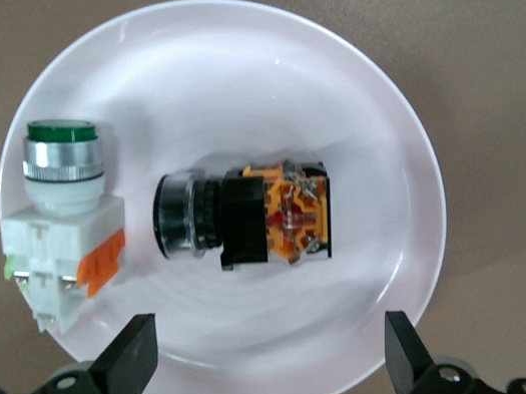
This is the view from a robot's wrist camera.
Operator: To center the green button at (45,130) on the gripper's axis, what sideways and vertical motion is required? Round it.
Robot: Left 8 centimeters / up 8 centimeters.
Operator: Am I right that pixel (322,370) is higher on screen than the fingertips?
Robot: No.
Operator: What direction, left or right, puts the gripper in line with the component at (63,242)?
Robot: Left.
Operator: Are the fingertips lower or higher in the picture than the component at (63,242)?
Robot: Lower.
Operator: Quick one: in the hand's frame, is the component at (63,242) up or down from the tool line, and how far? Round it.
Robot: Up 4 centimeters.
